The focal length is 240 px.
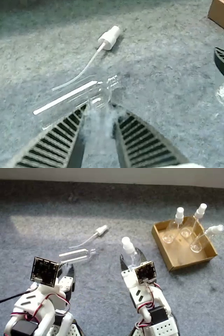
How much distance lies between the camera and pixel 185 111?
0.299 metres

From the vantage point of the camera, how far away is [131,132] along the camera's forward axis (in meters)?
0.104

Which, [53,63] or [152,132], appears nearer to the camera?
[152,132]

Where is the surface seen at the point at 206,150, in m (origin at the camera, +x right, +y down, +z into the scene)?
(0.106, 0.074, 0.276)

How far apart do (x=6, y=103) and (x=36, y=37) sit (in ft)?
0.374

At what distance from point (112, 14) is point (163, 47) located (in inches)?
4.04

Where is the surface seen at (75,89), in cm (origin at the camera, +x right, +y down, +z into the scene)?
(-4.8, 0.7, 31.5)

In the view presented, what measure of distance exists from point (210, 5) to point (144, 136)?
1.138ft

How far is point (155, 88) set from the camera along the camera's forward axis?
0.315 metres

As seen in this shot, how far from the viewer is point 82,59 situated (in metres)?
0.339

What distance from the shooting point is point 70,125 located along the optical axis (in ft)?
0.344

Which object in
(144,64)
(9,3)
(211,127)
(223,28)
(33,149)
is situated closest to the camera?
(33,149)

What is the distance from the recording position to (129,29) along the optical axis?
36.8cm

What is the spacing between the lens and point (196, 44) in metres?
0.351

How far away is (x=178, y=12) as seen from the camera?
15.14 inches

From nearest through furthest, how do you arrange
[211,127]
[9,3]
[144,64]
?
[211,127] < [144,64] < [9,3]

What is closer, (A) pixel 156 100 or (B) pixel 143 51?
(A) pixel 156 100

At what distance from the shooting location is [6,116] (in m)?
0.297

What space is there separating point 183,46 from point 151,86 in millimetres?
86

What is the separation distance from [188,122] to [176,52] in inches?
4.14

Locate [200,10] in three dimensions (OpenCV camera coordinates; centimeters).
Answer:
(14.4, -11.9, 38.6)

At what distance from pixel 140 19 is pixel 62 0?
0.458 feet

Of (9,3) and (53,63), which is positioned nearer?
(53,63)
